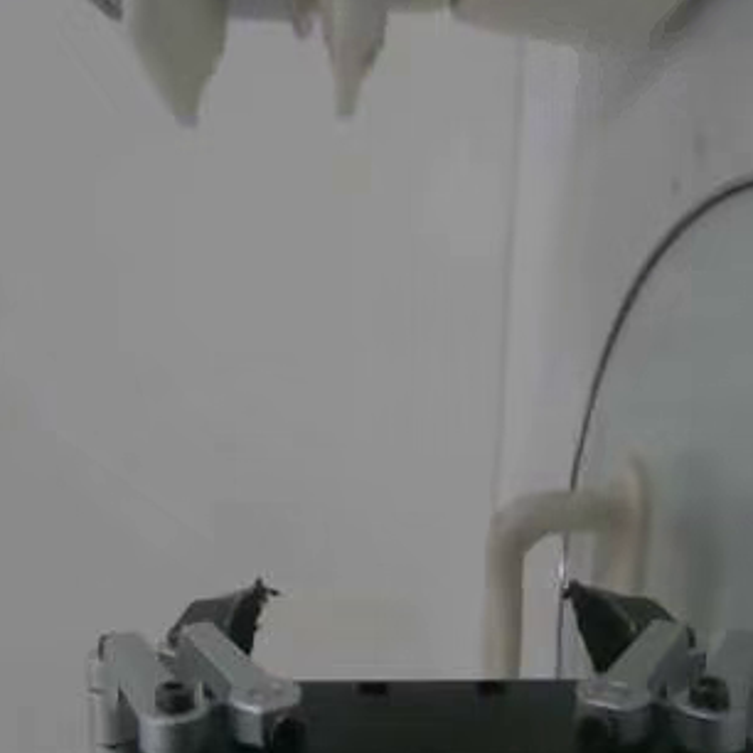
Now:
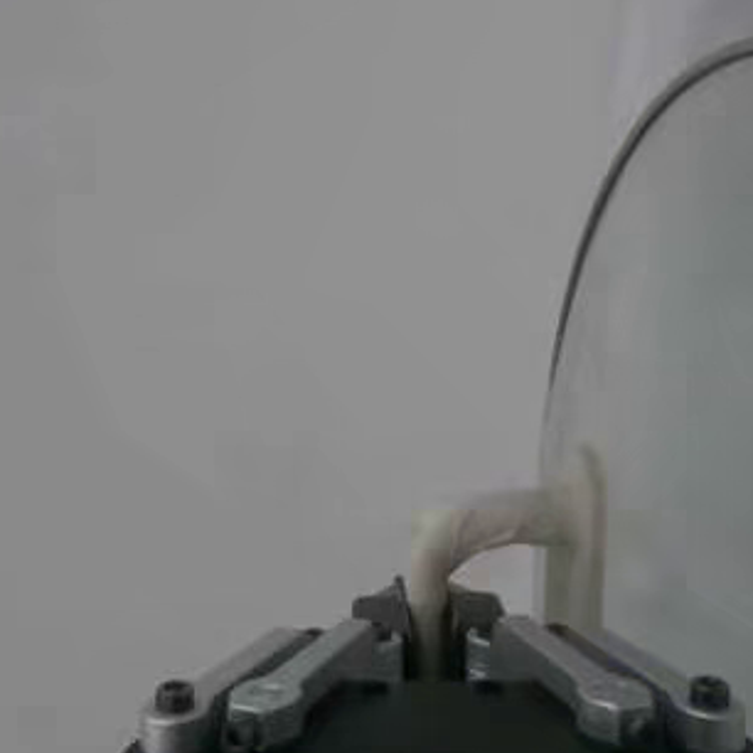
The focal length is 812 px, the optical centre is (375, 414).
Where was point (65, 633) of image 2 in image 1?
[17, 715]
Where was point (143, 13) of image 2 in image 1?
[80, 145]
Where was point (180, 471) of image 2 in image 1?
[125, 552]
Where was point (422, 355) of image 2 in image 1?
[342, 434]
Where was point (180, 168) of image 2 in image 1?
[117, 278]
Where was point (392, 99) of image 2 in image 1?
[303, 211]
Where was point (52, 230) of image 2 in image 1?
[0, 337]
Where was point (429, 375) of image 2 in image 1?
[349, 451]
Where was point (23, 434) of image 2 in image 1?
out of view
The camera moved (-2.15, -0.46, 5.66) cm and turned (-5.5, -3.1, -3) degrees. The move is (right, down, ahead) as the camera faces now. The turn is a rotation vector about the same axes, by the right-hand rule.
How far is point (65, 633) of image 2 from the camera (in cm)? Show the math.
In image 1: (17, 715)
Lens distortion: small
Corrected for the turn = (17, 715) rotated by (5.5, 3.1, 3) degrees = (65, 607)
Parallax in y = 607 - 633 = -26 px
Pixels from centre = 607 - 414 = 193 px
Depth = (focal length × move down - pixels from centre × move ahead) / parallax = (812 × (-0.46) - 193 × 5.66) / (-26) = (-373.52 - 1092.38) / (-26) = -1465.9 / (-26) = 56.4 cm
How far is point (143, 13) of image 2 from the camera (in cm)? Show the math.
In image 1: (80, 145)
Lens distortion: small
Corrected for the turn = (80, 145) rotated by (5.5, 3.1, 3) degrees = (135, 47)
Parallax in y = 47 - 13 = 34 px
Pixels from centre = 47 - 414 = -367 px
Depth = (focal length × move down - pixels from centre × move ahead) / parallax = (812 × (-0.46) - (-367) × 5.66) / 34 = (-373.52 - (-2077.22)) / 34 = 1703.7 / 34 = 50.1 cm
